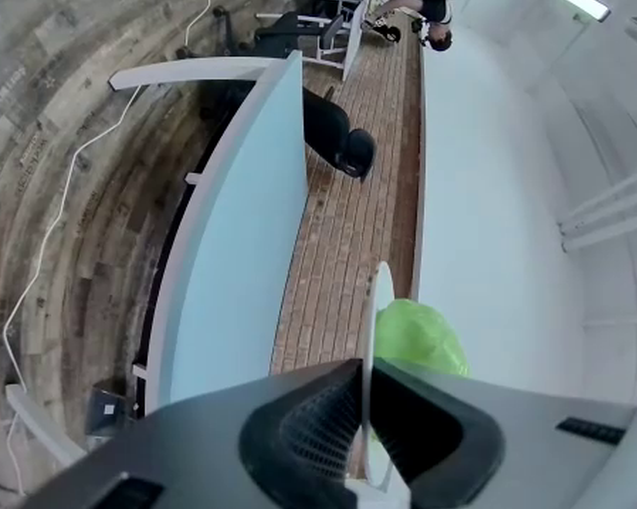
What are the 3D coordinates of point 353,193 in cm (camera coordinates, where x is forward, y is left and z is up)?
(121.0, -20.0, 35.9)

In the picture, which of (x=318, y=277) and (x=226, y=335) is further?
(x=318, y=277)

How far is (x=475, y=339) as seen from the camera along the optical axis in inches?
34.01

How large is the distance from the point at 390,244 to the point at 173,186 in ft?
4.098

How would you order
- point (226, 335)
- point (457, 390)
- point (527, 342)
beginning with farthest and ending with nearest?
point (527, 342), point (226, 335), point (457, 390)

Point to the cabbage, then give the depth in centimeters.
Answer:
(419,339), 10.5 centimeters

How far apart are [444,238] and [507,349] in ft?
2.444

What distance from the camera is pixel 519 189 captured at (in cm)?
110.6

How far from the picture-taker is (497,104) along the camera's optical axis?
1.361 meters

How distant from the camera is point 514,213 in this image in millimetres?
1053

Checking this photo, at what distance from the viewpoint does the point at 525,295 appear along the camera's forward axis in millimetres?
911

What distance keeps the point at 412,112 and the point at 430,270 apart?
133.0cm

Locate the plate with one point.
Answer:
[376,309]

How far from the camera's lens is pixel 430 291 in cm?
93.7

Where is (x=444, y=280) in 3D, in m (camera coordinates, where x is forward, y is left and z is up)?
(0.949, -0.631, -0.131)

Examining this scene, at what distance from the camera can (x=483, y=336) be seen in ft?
2.841

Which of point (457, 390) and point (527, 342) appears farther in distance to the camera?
point (527, 342)

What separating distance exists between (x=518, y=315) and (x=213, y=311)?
1.462 meters

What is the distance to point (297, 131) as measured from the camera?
2.285ft
